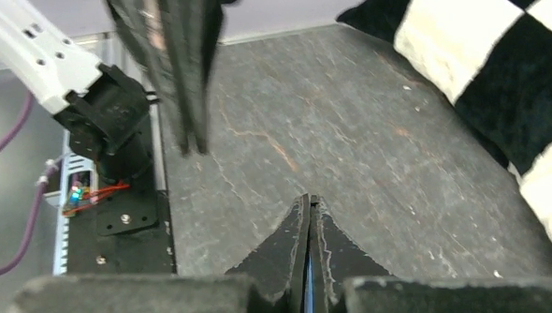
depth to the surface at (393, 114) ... 0.596m
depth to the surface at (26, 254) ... 0.485m
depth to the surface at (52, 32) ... 0.413m
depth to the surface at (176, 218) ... 0.508m
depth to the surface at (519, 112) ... 0.468m
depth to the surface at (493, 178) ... 0.519m
